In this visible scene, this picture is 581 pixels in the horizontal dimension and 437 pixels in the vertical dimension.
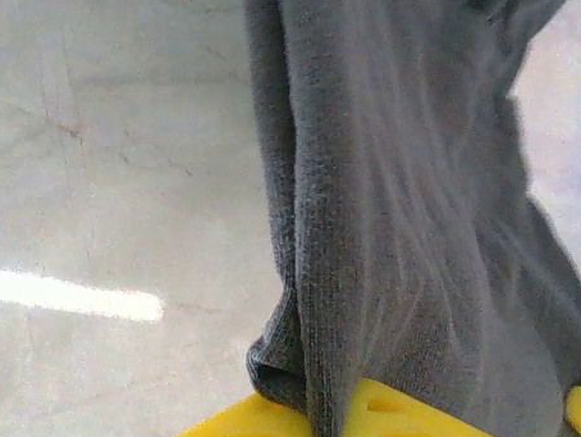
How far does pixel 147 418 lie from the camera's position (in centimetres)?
25.9

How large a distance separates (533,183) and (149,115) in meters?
0.338

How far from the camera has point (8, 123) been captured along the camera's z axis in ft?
0.579

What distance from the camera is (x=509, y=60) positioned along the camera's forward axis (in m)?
0.320

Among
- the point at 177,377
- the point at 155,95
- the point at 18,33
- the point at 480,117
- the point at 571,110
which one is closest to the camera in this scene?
the point at 18,33

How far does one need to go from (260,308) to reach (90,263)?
0.098m

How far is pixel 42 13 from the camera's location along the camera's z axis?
0.171 m

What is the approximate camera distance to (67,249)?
0.204 metres

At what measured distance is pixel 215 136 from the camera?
0.224m

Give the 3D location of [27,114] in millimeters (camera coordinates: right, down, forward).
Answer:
(-90, -36, 179)

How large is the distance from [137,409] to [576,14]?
39.8 centimetres

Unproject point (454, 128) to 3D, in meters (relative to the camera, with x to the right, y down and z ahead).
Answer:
(0.091, -0.049, 0.271)

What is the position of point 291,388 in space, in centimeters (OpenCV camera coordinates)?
(0.0, 2.7, 8.0)

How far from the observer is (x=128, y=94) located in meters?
0.196

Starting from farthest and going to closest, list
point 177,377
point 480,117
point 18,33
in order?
point 480,117
point 177,377
point 18,33

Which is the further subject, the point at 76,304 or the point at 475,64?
the point at 475,64

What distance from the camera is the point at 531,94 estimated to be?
363 mm

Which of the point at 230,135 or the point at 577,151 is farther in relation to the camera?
the point at 577,151

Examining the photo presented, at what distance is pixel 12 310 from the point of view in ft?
0.657

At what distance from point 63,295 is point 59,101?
0.078m

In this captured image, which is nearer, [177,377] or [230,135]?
[230,135]

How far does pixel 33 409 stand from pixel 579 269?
1.822ft

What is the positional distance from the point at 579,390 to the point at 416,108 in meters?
0.154
